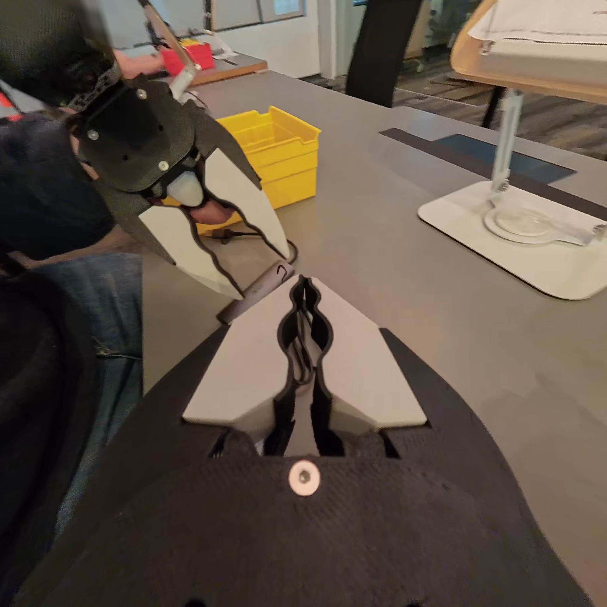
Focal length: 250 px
foreground pick, the spot at pixel (57, 358) vs the spot at pixel (268, 16): The spot at pixel (57, 358)
viewer distance to the spot at pixel (196, 98): 118.9 cm
the spot at pixel (337, 330) depth estimate: 9.4 cm
depth of the spot at pixel (516, 47): 23.7 cm
sensor-to-spot at pixel (229, 108) distance: 98.9 cm
depth at the spot at pixel (189, 9): 344.9 cm
range the spot at pixel (337, 330) to the spot at pixel (189, 9): 544.6 cm
